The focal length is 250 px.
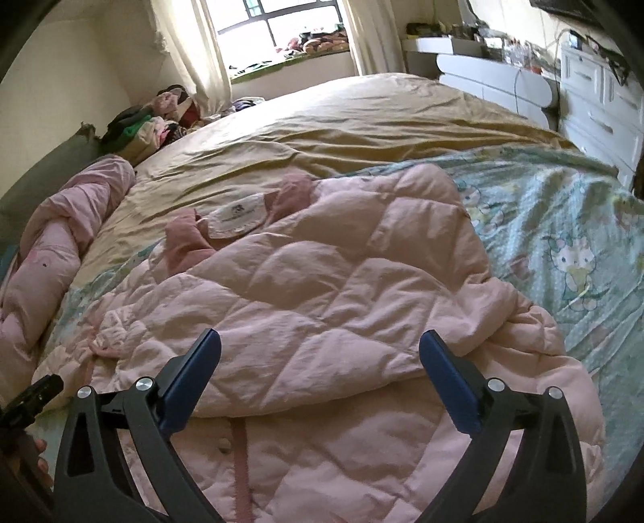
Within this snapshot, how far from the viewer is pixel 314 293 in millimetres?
189

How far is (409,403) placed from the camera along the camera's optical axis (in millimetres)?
133

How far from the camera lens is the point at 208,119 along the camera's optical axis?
172.2 cm

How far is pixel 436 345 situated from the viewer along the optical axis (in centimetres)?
9.2

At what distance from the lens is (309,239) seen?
0.722 feet

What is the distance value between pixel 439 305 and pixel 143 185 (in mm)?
1109

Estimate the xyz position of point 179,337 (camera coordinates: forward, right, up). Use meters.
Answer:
(0.181, -0.120, -0.063)

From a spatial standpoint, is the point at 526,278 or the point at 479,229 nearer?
the point at 526,278

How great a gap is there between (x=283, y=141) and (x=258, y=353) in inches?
21.62

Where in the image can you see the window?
(251, 42)

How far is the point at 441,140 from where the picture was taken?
0.36 meters

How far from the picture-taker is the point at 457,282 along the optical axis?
6.46 inches

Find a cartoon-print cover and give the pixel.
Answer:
(563,241)

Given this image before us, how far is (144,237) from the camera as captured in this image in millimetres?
465

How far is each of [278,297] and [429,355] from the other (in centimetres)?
12.7

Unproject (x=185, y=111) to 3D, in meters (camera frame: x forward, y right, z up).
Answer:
(1.574, -1.138, 1.290)

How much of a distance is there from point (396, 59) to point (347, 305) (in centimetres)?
264.3

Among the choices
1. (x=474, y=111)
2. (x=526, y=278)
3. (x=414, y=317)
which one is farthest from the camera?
(x=474, y=111)

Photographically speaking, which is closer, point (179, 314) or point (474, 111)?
point (179, 314)
